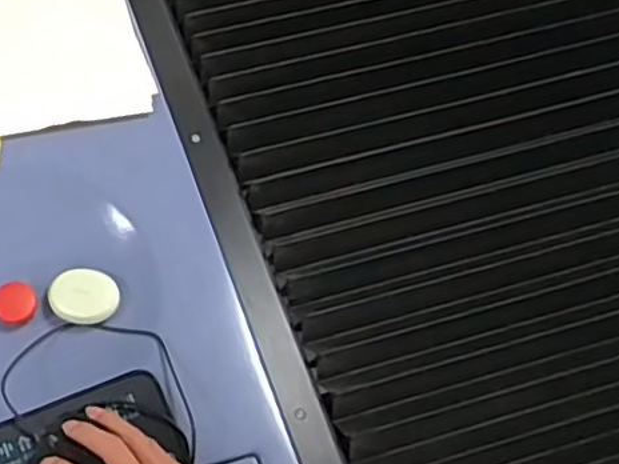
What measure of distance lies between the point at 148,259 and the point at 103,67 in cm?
20.8

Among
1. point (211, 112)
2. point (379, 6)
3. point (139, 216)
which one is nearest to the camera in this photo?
point (139, 216)

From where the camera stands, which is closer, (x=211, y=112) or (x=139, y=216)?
(x=139, y=216)

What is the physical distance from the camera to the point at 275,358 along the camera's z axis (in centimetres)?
66.6

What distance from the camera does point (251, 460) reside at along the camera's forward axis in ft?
2.05

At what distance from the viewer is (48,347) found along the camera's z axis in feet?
2.08

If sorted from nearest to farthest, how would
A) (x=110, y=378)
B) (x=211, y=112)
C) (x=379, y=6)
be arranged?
(x=110, y=378) → (x=211, y=112) → (x=379, y=6)

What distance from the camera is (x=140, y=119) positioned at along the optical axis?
723mm

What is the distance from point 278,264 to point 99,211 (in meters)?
0.17

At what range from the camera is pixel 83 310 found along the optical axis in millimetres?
649

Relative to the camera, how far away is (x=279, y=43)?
832 millimetres

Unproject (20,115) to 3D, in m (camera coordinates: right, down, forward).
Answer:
(-0.276, -0.114, 0.701)

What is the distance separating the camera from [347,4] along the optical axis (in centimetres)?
86.6

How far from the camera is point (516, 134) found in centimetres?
88.9

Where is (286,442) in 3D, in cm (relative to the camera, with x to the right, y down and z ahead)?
(-2.1, 17.6, 64.0)

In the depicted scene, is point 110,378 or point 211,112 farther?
point 211,112

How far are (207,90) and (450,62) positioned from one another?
0.864 ft

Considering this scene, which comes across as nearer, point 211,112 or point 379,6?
point 211,112

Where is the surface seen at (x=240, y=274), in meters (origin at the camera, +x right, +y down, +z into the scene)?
(-0.064, 0.038, 0.691)

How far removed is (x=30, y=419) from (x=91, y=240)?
0.18 m

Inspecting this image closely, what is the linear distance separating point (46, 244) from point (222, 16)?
1.025 feet

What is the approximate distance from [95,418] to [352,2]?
1.732ft

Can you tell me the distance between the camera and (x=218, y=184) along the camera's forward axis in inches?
28.48
